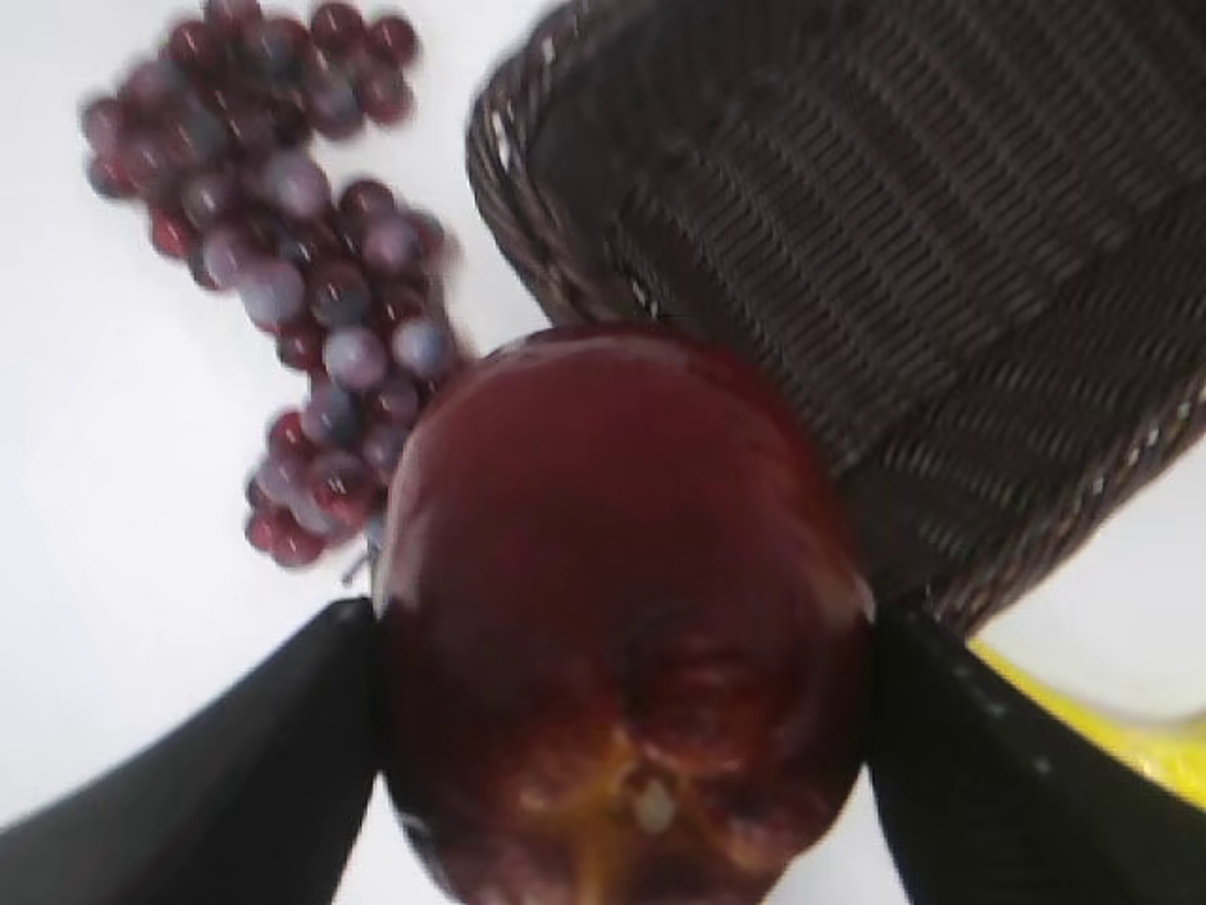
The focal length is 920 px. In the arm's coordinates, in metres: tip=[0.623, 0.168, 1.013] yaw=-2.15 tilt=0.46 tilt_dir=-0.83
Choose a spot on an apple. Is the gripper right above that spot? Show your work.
Apple: pixel (622, 623)
Going straight down, the gripper lands at: (620, 666)
Gap right in the image ≈ -0.004 m
Gap up in the image ≈ 0.009 m
Image right, in the arm's axes = (cos(yaw), sin(yaw)) = (cos(-2.15), sin(-2.15)) = (-0.547, -0.837)
Image up, in the arm's axes = (-sin(yaw), cos(yaw)) = (0.837, -0.547)
Move = gap right × image right + gap up × image up = -0.004 × (-0.547, -0.837) + 0.009 × (0.837, -0.547) = (0.010, -0.002) m
New position = tip + move = (0.623, 0.168) + (0.010, -0.002) = (0.633, 0.166) m
Length of the move = √(0.010² + (-0.002)²) = 0.010 m
Lined up (within 0.02 m)? 0.010 < 0.02, so yes
